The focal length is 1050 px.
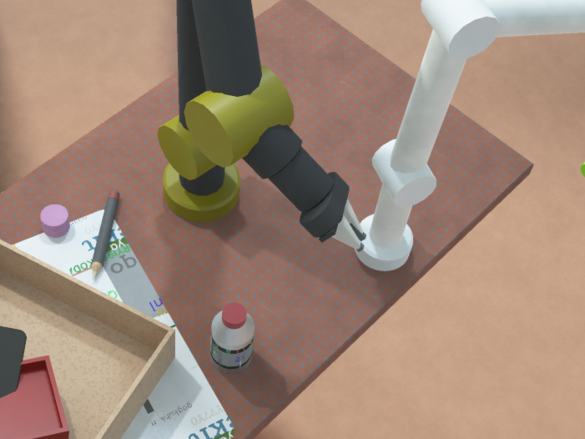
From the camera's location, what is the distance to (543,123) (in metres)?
2.765

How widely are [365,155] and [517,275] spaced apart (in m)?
1.028

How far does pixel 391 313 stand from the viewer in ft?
7.843

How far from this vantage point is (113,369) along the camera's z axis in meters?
1.332

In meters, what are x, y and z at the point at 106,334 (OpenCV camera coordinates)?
(-0.242, 0.149, 1.360)

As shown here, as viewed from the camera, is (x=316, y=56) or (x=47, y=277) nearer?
(x=47, y=277)

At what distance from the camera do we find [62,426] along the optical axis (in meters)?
1.210

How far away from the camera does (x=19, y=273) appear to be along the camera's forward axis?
1.379 meters

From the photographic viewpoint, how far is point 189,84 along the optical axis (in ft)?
4.206

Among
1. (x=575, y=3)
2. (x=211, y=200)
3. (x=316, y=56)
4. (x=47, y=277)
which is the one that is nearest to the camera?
(x=575, y=3)

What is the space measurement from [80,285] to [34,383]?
0.446ft

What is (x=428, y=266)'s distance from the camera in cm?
148.0

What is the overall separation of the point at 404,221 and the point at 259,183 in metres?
0.244

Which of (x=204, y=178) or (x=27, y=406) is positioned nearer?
(x=27, y=406)

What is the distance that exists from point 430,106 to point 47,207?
0.558m

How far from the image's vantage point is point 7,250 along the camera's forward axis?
1343 mm

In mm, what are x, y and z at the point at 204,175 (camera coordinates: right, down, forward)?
(-119, -60, 1423)
